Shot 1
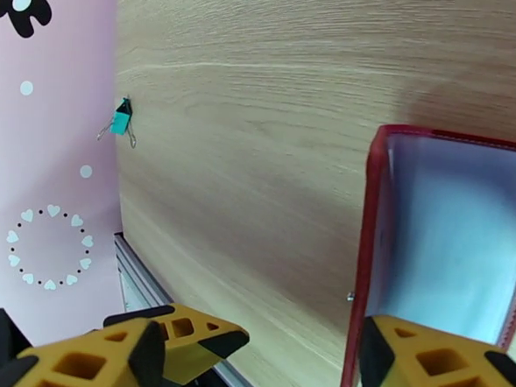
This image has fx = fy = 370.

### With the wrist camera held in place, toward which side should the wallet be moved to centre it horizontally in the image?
left

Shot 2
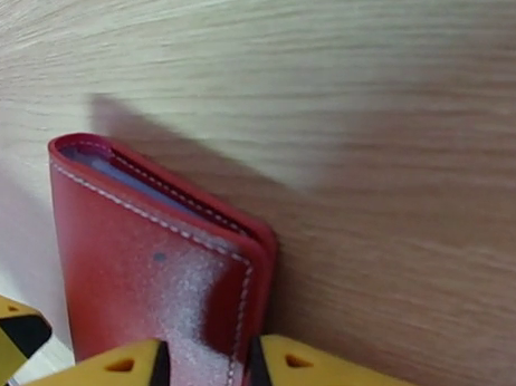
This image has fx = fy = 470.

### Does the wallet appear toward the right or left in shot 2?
left

